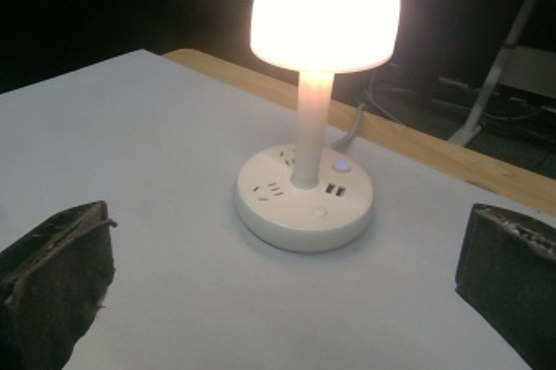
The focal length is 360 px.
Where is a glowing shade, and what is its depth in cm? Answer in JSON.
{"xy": [320, 36], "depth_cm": 19.1}
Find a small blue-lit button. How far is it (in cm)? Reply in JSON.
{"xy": [343, 167], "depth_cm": 31.3}
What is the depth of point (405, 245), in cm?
28.8
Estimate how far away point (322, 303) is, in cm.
24.8
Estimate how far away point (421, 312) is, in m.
0.244
